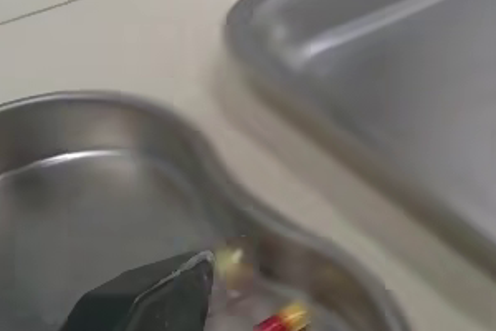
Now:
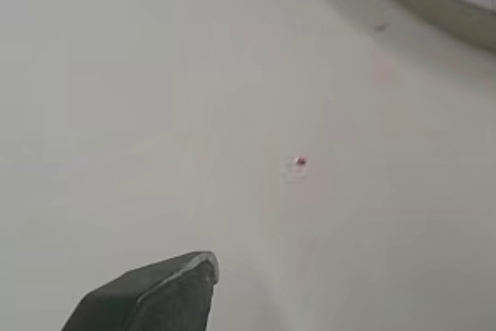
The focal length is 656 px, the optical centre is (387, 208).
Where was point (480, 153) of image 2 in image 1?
out of view
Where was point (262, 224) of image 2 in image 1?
out of view
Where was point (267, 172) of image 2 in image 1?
out of view
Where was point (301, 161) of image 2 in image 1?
out of view
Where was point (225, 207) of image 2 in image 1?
out of view
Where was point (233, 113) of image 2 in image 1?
out of view
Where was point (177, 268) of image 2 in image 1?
on the gripper
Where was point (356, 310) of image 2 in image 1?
out of view
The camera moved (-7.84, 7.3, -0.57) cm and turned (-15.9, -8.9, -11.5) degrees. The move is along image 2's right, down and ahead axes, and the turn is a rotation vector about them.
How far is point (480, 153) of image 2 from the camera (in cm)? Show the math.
In image 1: out of view, so can't triangulate
Depth ≈ 13.8 cm
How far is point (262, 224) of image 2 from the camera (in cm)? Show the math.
In image 1: out of view, so can't triangulate
Depth ≈ 12.6 cm
